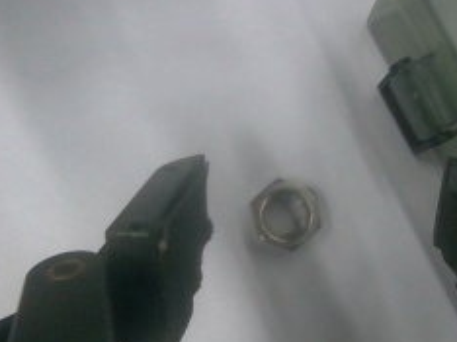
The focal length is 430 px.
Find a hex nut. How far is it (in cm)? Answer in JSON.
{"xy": [286, 213], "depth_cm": 13.0}
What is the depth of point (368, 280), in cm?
13.9
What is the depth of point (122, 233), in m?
0.068
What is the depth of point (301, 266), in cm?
13.9
